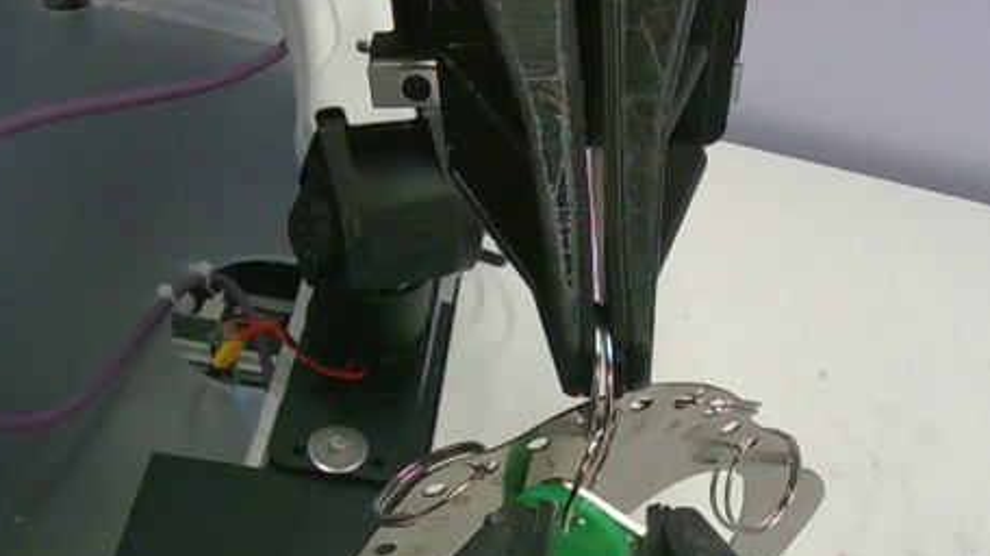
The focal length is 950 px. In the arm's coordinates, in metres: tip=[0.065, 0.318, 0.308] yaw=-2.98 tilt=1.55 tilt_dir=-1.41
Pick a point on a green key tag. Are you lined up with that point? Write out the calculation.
Green key tag: pixel (593, 546)
Spot straight below the gripper: (597, 524)
Gap right in the picture ~ -0.001 m
Gap up in the picture ~ -0.005 m
Picture right, in the arm's axes = (cos(yaw), sin(yaw)) = (cos(-2.98), sin(-2.98)) = (-0.987, -0.161)
Picture up, in the arm's axes = (-sin(yaw), cos(yaw)) = (0.161, -0.987)
Move = gap right * picture right + gap up * picture up = -0.001 * (-0.987, -0.161) + (-0.005) * (0.161, -0.987) = (0.000, 0.005) m
New position = tip + move = (0.065, 0.318) + (0.000, 0.005) = (0.065, 0.323) m
Length of the move = sqrt(0.000**2 + 0.005**2) = 0.005 m
Lined up (within 0.02 m)? 0.005 < 0.02, so yes
